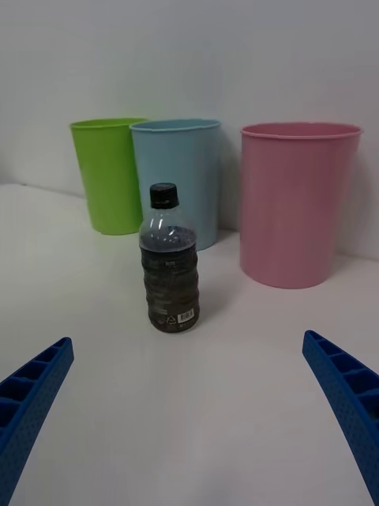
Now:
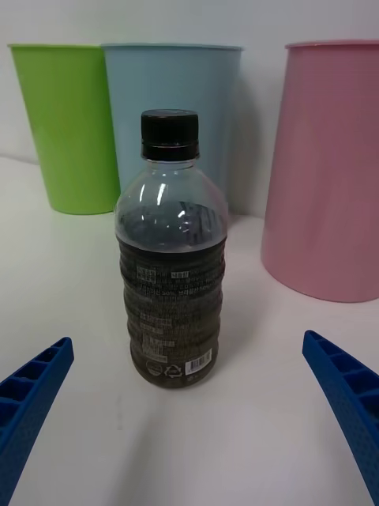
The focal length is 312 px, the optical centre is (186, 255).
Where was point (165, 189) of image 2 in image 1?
[162, 221]
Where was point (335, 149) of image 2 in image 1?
[269, 191]
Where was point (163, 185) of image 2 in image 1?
[161, 219]
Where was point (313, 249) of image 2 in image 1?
[265, 253]
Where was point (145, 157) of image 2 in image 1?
[152, 207]
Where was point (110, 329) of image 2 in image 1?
[136, 304]
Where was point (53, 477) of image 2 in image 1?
[108, 368]
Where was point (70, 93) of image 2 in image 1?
[108, 153]
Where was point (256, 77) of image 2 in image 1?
[234, 136]
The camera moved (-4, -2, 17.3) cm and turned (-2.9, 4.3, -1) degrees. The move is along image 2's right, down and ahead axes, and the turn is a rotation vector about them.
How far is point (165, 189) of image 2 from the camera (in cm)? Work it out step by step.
Match in image 1: (162, 221)
Lens distortion: small
Without the rotation = (162, 221) rotated by (2.9, -4.3, 1) degrees = (139, 204)
Disparity in x = 139 - 165 = -26 px
Pixels from centre = 139 - 186 = -47 px
Depth = (focal length * move right - pixels from centre * move ahead) / disparity = (312 * (-4) - (-47) * 17.3) / (-26) = (-1248 - (-813.1)) / (-26) = -434.9 / (-26) = 16.7 cm
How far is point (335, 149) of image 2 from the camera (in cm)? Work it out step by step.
Match in image 1: (269, 191)
Lens distortion: small
Without the rotation = (269, 191) rotated by (2.9, -4.3, 1) degrees = (246, 177)
Disparity in x = 246 - 335 = -89 px
Pixels from centre = 246 - 186 = 60 px
Depth = (focal length * move right - pixels from centre * move ahead) / disparity = (312 * (-4) - 60 * 17.3) / (-89) = (-1248 - 1038) / (-89) = -2286 / (-89) = 25.7 cm
